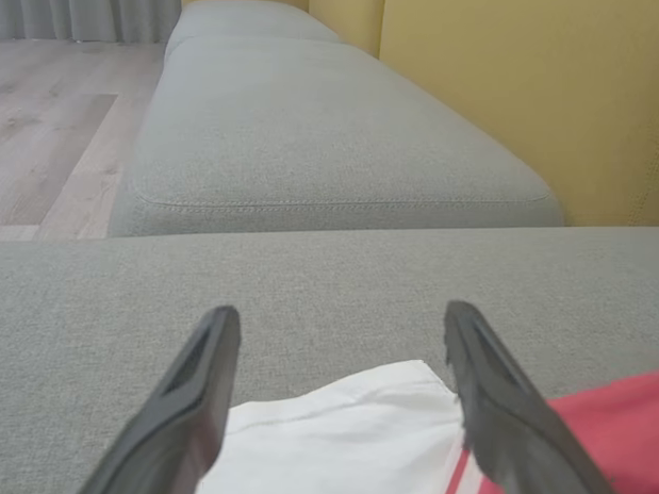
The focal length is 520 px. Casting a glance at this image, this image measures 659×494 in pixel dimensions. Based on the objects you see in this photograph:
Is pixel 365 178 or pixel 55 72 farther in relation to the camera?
pixel 55 72

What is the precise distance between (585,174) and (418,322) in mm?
498

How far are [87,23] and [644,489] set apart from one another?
151.24 inches

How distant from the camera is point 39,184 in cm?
137.7

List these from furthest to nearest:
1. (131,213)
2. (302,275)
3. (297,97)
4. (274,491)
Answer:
(297,97), (131,213), (302,275), (274,491)

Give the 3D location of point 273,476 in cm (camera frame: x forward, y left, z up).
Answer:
(20.9, 2.3, -9.4)

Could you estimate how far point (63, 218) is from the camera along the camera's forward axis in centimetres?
121.6

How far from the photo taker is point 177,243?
0.406m

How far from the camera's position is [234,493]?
201 millimetres

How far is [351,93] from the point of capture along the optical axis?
87.8 centimetres

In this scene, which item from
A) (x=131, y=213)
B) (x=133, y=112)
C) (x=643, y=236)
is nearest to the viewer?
(x=643, y=236)

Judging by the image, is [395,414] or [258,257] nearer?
[395,414]

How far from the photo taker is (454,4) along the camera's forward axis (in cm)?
107.3

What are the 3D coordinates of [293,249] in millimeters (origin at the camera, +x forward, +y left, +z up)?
(400, 27, -2)

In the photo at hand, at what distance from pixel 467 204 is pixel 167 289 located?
399 mm

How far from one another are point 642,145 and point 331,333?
1.690 ft

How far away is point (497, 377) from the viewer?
0.083 m

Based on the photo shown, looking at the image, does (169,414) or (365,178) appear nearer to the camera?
(169,414)

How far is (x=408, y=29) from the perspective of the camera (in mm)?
1324

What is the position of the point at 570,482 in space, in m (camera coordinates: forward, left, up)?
(0.065, -0.031, -0.031)

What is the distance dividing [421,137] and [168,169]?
33.5cm

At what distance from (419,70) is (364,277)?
1.010 m

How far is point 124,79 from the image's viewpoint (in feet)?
8.230
